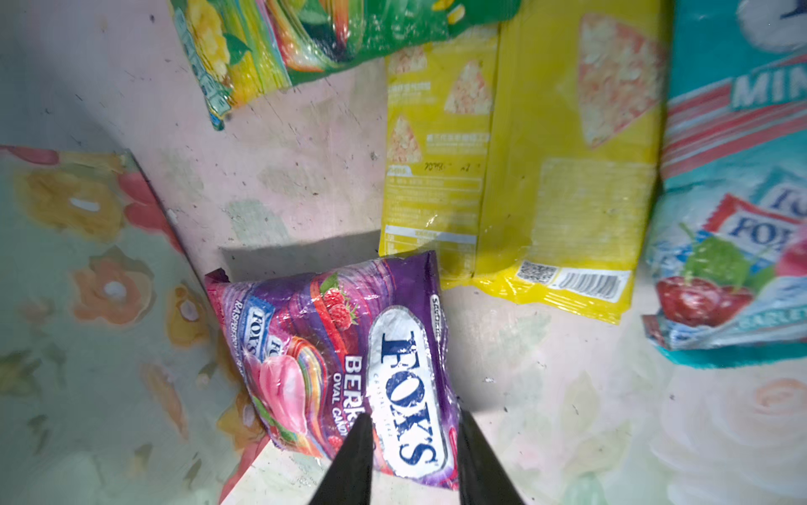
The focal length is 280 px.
Question: does the tool need to go right to center on the yellow packet seen at (545, 196)
Yes or no?
Answer: yes

Question: what's the forward distance to the yellow packet seen at (545, 196) from the fingertips along the approach axis
I need it in cm. Digits only.
Answer: 5.5

